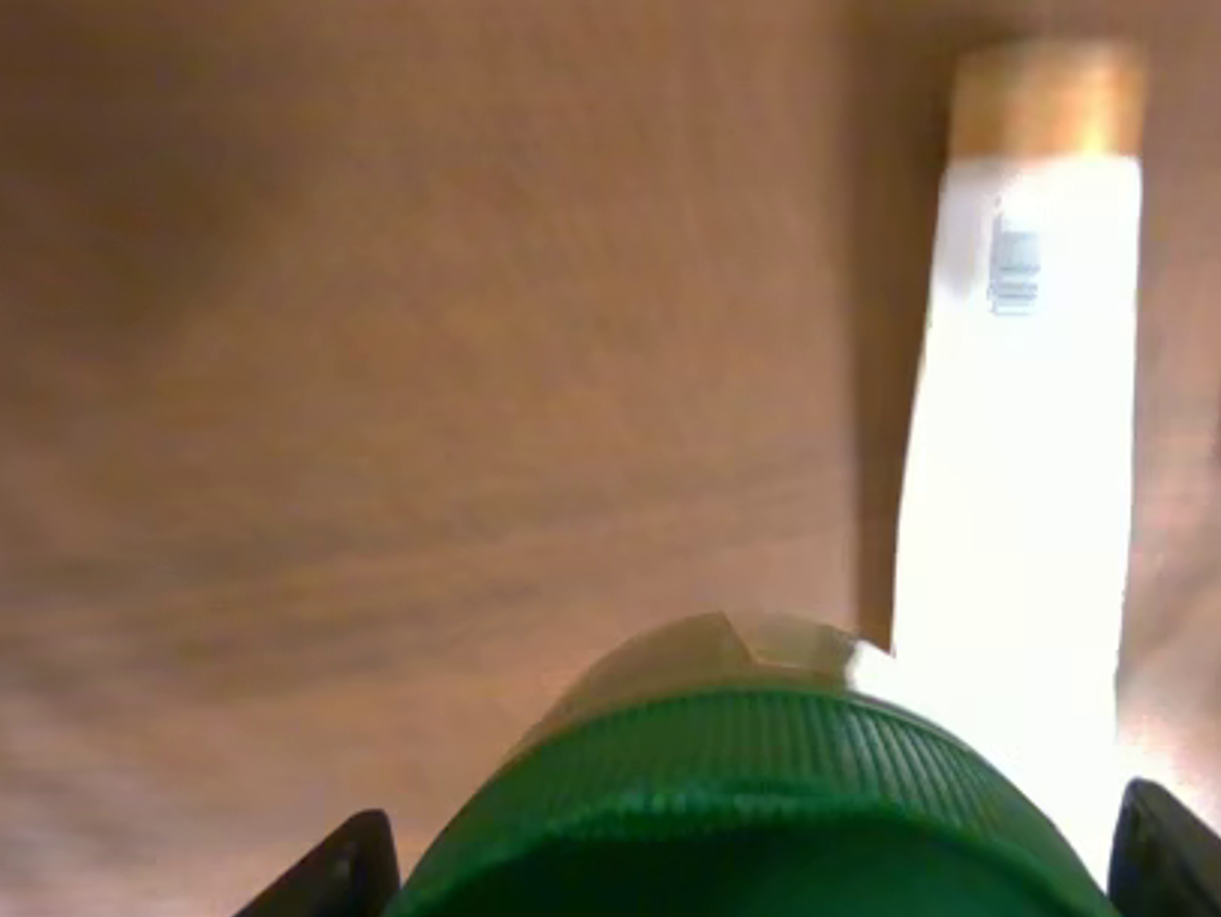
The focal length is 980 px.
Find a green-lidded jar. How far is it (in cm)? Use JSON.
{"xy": [744, 876], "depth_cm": 6.1}
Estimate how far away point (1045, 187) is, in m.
0.235
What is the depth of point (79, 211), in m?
0.246
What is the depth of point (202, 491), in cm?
26.2
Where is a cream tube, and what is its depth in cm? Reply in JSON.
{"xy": [1011, 557], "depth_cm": 27.3}
